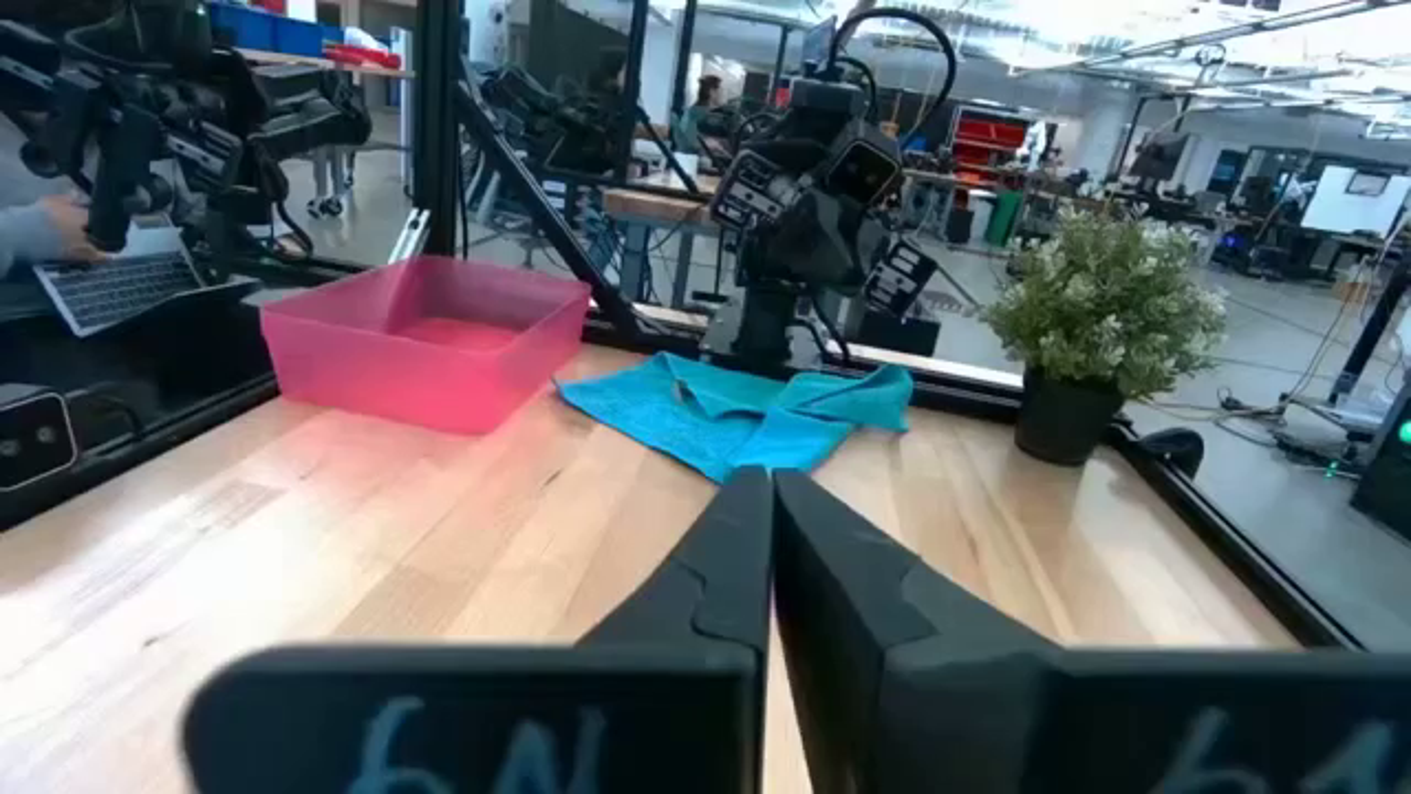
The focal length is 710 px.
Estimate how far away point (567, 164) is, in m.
2.008
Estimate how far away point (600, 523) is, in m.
0.441
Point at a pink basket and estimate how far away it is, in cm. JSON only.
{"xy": [444, 371], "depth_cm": 49.3}
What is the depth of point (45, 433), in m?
0.369
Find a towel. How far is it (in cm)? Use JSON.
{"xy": [728, 420], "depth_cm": 61.4}
